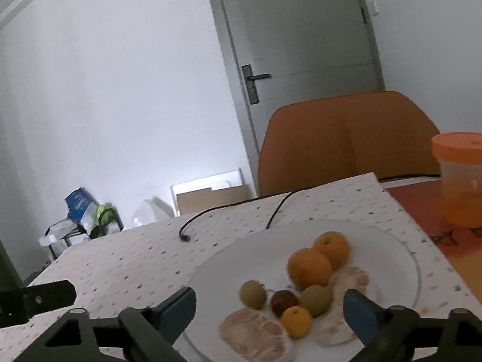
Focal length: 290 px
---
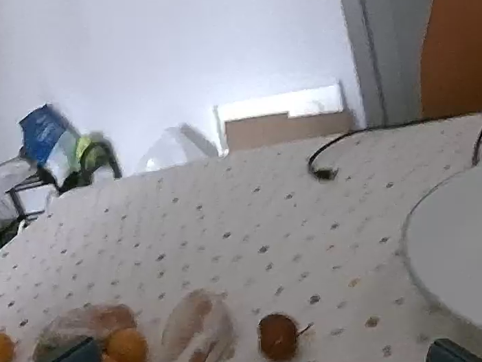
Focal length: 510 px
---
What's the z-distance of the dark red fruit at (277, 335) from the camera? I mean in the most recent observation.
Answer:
259 mm
